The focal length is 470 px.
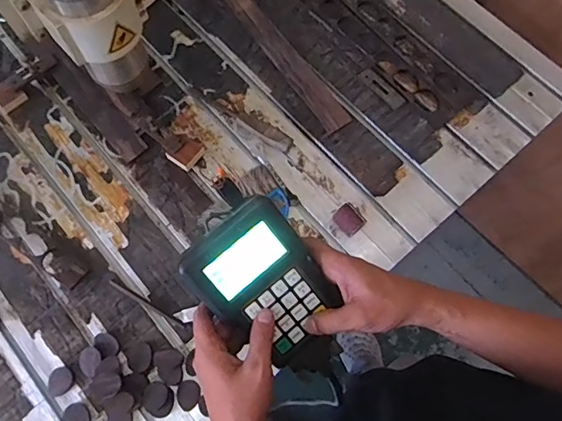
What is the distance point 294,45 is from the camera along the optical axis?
2.995ft

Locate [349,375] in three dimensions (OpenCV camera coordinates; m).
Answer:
(0.195, 0.474, 1.361)

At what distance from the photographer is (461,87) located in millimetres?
892

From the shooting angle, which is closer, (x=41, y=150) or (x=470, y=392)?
(x=470, y=392)

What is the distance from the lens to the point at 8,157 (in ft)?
2.72

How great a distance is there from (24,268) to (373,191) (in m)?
0.61

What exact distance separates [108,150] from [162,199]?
14.0cm

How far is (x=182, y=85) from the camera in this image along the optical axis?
34.91 inches

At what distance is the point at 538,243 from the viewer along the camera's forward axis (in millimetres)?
1424

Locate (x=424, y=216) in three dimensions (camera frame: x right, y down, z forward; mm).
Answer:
(243, 11, 817)

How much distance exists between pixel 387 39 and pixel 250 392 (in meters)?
0.75

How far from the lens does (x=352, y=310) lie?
43.6 centimetres

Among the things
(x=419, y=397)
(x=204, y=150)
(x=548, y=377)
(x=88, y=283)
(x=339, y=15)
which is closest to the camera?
(x=548, y=377)

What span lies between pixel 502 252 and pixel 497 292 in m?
0.13

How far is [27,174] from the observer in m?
0.82

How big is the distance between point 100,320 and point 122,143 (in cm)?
31.3

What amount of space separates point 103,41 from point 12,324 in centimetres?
46.9

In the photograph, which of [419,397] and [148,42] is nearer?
[419,397]

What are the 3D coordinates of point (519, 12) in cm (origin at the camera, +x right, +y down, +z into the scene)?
(55.1, -45.9, 113.3)

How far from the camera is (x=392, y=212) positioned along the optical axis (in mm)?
824

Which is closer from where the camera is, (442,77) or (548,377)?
(548,377)

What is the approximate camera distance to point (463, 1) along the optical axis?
0.96 m

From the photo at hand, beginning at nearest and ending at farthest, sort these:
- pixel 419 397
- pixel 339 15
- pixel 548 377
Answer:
pixel 548 377
pixel 419 397
pixel 339 15
